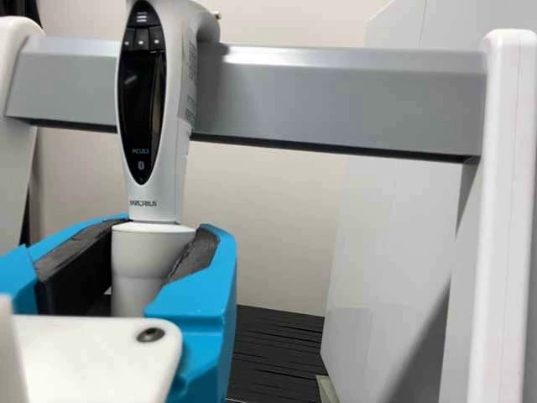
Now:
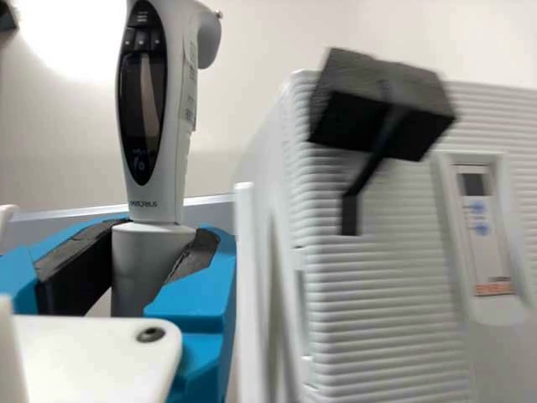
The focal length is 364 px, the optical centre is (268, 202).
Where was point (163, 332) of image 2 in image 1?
on the gripper
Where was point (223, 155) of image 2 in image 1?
out of view
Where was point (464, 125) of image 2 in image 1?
out of view
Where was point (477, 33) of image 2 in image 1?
out of view
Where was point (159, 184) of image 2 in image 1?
moved
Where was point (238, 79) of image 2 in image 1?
out of view
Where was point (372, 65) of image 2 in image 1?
out of view
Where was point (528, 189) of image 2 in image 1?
out of view
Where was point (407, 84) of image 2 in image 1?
out of view
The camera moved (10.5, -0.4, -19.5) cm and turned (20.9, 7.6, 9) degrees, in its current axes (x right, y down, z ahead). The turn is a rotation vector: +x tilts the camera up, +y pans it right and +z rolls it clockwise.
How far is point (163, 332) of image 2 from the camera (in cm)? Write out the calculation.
Match in image 1: it moves with the camera, so can't triangulate
Depth by eye ≈ 6.7 cm
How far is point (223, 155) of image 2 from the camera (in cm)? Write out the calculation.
Match in image 1: out of view, so can't triangulate
Depth by eye ≈ 112.9 cm
